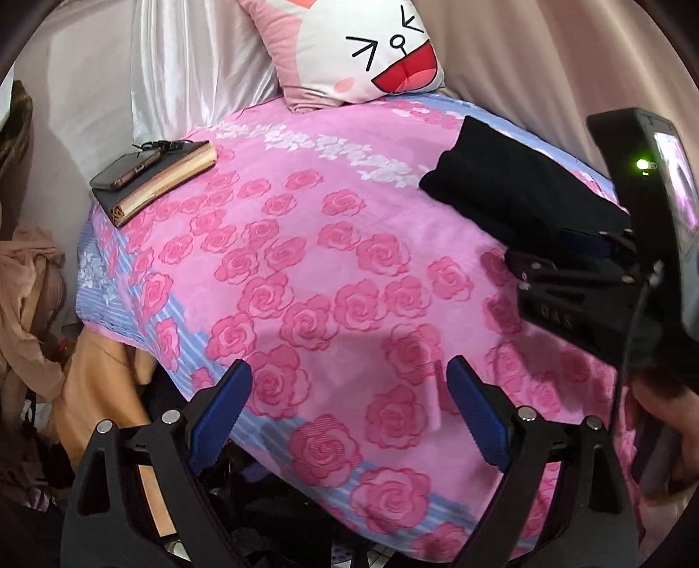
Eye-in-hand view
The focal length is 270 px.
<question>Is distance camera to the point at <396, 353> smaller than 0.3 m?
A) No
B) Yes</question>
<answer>B</answer>
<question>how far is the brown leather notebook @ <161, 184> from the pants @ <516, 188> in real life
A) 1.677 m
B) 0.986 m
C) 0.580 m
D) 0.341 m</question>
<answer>D</answer>
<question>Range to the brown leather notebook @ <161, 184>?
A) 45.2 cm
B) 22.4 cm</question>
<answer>B</answer>
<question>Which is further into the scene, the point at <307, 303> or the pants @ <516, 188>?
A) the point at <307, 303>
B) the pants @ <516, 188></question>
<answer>B</answer>
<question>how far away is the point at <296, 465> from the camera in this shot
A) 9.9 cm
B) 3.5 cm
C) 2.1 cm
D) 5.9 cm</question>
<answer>A</answer>
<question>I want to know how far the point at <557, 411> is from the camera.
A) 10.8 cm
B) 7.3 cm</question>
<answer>A</answer>
